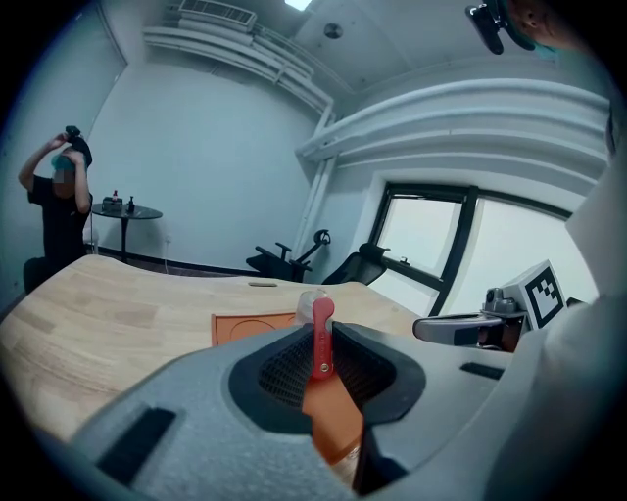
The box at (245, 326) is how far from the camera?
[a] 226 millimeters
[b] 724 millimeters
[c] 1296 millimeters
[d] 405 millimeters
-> a
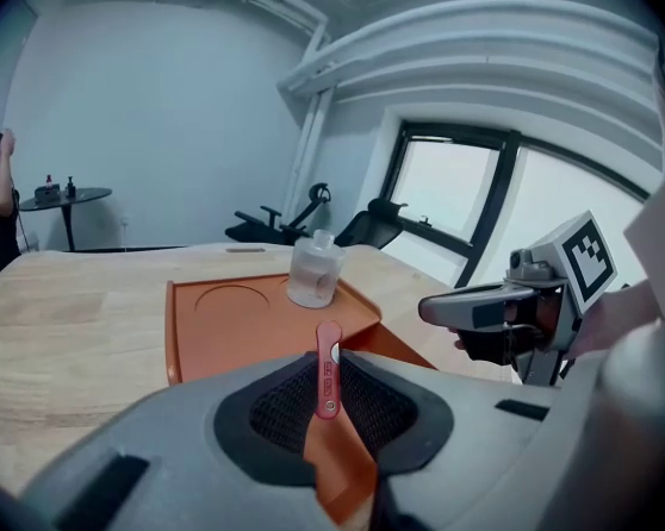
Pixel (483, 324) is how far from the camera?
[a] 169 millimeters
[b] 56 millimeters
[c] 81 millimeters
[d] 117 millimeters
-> d
